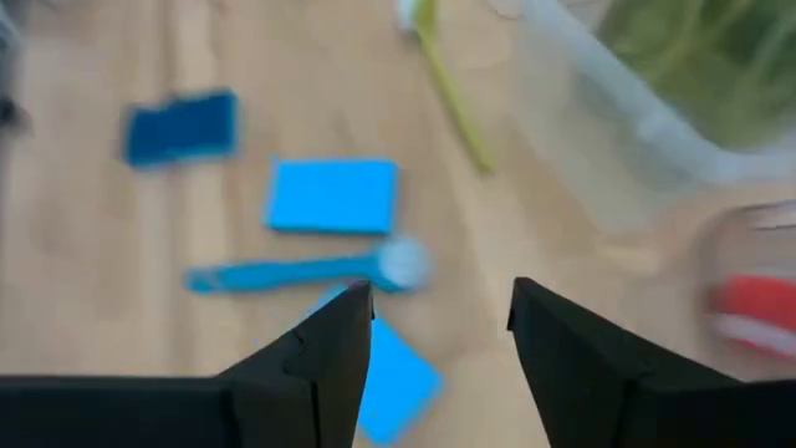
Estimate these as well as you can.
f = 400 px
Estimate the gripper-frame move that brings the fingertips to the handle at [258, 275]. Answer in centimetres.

The hand-frame displacement from the fingertips to the handle at [258, 275] is 12.3 centimeters to the left, 9.2 centimeters down and 18.5 centimeters forward.

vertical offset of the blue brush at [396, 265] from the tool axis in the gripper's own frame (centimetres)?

For the arm to point straight at the blue brush at [396, 265], its up/down shift in gripper coordinates is 7.3 centimeters down.

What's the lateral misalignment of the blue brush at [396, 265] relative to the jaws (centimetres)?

I need to move sideways to line up with the blue brush at [396, 265], and the move is 1.4 centimeters to the left.

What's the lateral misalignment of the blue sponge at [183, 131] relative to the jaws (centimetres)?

I need to move sideways to line up with the blue sponge at [183, 131], and the move is 21.3 centimeters to the left.

